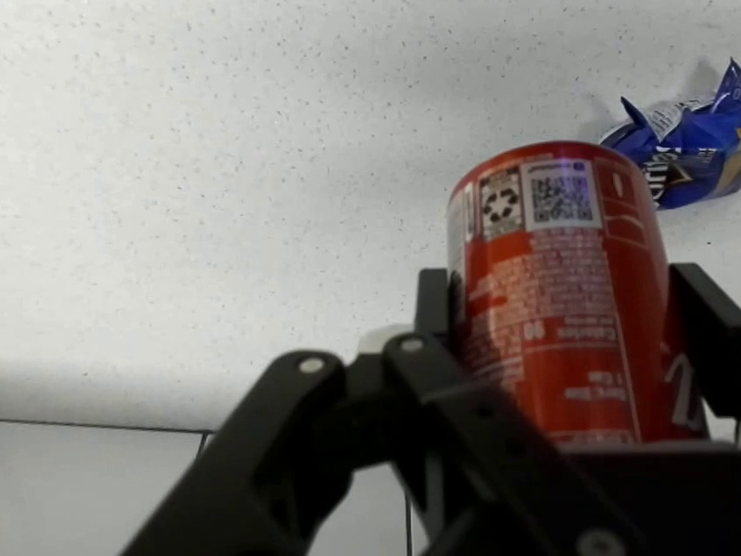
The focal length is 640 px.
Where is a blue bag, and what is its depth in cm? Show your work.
Pixel: (691, 144)
Opposite edges: (671, 104), (703, 199)
Apparent span = √((703 − 671)² + (199 − 104)²) = 100 px
True span ≈ 7.1 cm
Depth = focal length × true span ÷ apparent span = 640 × 7.1 ÷ 100 = 45.4 cm
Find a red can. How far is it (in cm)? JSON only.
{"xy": [558, 269], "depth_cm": 14.2}
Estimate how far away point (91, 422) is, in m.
0.618
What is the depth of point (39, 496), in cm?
55.2
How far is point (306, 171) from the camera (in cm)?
48.6
